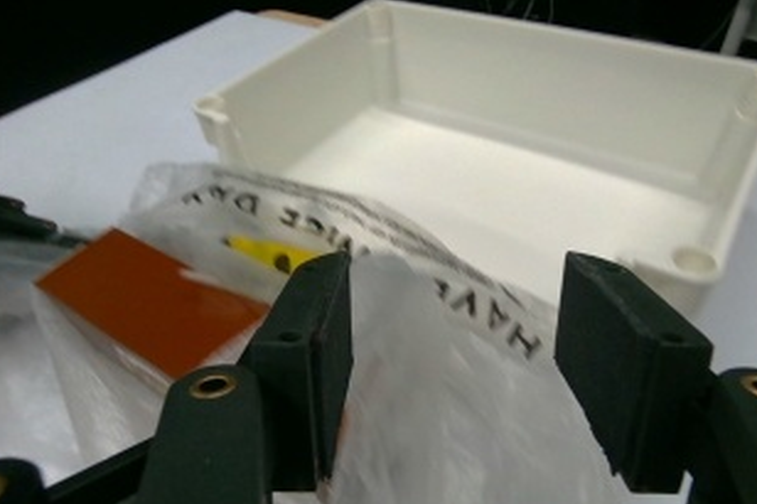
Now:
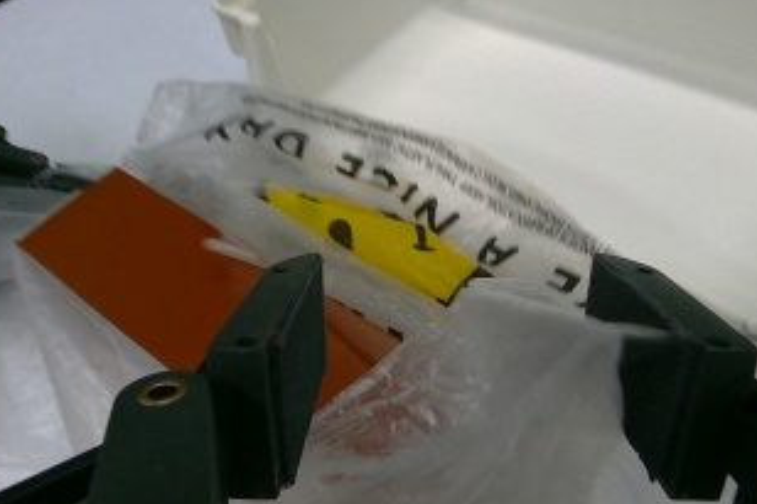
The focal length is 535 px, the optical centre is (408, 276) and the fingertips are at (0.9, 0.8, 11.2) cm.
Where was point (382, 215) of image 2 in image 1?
[313, 251]
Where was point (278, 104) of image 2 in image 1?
[239, 176]
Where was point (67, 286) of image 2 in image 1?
[73, 310]
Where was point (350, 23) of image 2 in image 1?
[301, 120]
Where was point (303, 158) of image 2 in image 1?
[256, 213]
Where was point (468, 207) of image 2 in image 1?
[374, 242]
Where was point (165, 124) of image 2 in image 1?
[153, 195]
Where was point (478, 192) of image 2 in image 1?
[381, 232]
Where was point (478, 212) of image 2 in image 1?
[381, 246]
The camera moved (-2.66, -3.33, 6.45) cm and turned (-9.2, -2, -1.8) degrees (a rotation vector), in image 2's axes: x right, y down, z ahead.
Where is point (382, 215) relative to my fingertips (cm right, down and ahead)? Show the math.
Same point in image 1: (313, 251)
Lens distortion: small
Without the rotation = (313, 251) rotated by (9.2, 2, 1.8) degrees = (333, 161)
Shift in y = 161 - 215 = -54 px
Pixels from centre = 161 - 276 = -115 px
Depth = (focal length * move down - pixels from centre * move ahead) / shift = (535 * (-3.33) - (-115) * 6.45) / (-54) = (-1781.55 - (-741.75)) / (-54) = -1039.8 / (-54) = 19.3 cm
Right of the camera = (x - centre x) * depth / focal length = (382 - 408) * 19.3 / 535 = -0.9 cm
Down from the camera = (y - centre y) * depth / focal length = (215 - 276) * 19.3 / 535 = -2.2 cm
From the fingertips = (right, down, depth) - fingertips = (-0.9, -2.2, 19.3) - (0.9, 0.8, 11.2) = (-1.8, -3.0, 8.1) cm
If I closed now, would that point be between the fingertips? no
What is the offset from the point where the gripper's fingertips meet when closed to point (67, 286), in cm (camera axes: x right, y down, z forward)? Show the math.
Same point in image 1: (73, 310)
Lens distortion: small
Without the rotation = (73, 310) rotated by (9.2, 2, 1.8) degrees = (98, 214)
Shift in y = 214 - 286 = -72 px
Pixels from centre = 214 - 276 = -62 px
Depth = (focal length * move down - pixels from centre * move ahead) / shift = (535 * (-3.33) - (-62) * 6.45) / (-72) = (-1781.55 - (-399.9)) / (-72) = -1381.65 / (-72) = 19.2 cm
Right of the camera = (x - centre x) * depth / focal length = (67 - 408) * 19.2 / 535 = -12.2 cm
Down from the camera = (y - centre y) * depth / focal length = (286 - 276) * 19.2 / 535 = 0.4 cm
From the fingertips = (right, down, depth) - fingertips = (-12.2, 0.4, 19.2) - (0.9, 0.8, 11.2) = (-13.1, -0.4, 8.0) cm
If I closed now, would that point be between the fingertips? no
